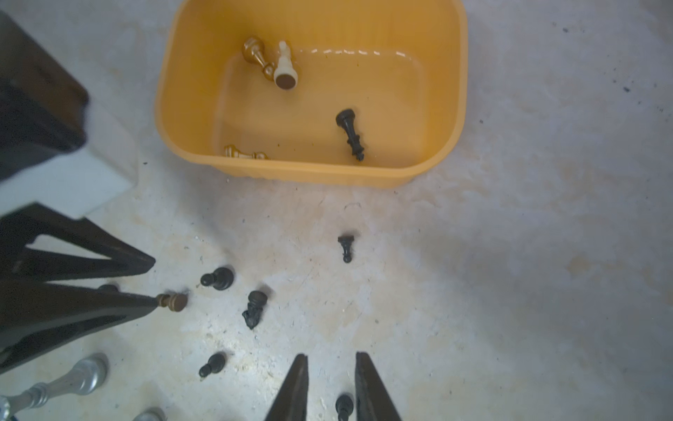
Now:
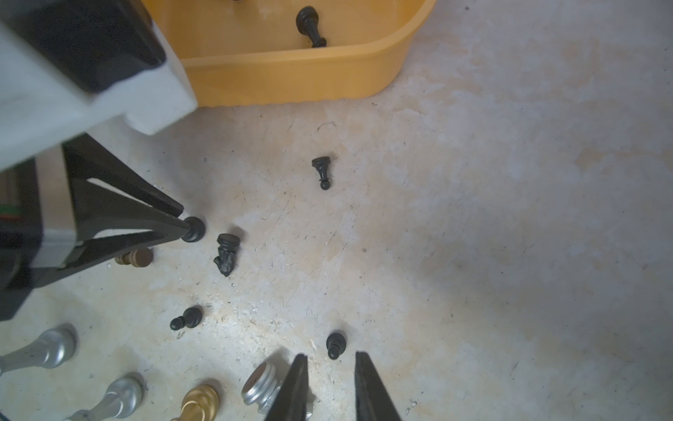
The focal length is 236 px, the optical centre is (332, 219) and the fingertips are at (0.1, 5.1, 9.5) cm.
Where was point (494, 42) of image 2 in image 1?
[503, 153]
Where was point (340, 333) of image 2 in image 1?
[349, 396]
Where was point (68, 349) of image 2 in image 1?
[100, 378]
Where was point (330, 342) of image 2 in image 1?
[339, 406]
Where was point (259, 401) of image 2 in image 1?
out of view
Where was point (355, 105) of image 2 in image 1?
[379, 191]
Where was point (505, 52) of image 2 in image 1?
[511, 163]
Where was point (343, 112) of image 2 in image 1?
[368, 196]
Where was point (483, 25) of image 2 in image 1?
[494, 138]
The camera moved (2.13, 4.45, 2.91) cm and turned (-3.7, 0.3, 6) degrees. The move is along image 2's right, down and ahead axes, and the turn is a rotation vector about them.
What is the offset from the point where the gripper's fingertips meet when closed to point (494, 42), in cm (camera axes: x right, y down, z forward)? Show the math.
In image 1: (503, 153)
Lens distortion: small, but non-square pixels can throw off triangulation
Depth by eye ≈ 19.1 cm
Right of the camera ≈ 13.2 cm
Down from the camera ≈ -13.3 cm
From the fingertips = (right, down, depth) - fingertips = (13.2, -13.3, 19.1) - (0.1, 5.1, 9.5) = (13.1, -18.4, 9.6) cm
Would the fingertips close on that exact spot? no
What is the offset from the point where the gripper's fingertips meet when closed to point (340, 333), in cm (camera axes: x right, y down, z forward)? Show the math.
In image 1: (349, 396)
Lens distortion: small, but non-square pixels can throw off triangulation
Depth by eye ≈ 18.7 cm
Right of the camera ≈ 0.7 cm
Down from the camera ≈ 8.4 cm
From the fingertips = (right, down, depth) - fingertips = (0.7, 8.4, 18.7) - (0.1, 5.1, 9.5) = (0.6, 3.3, 9.2) cm
Would the fingertips close on that exact spot? no
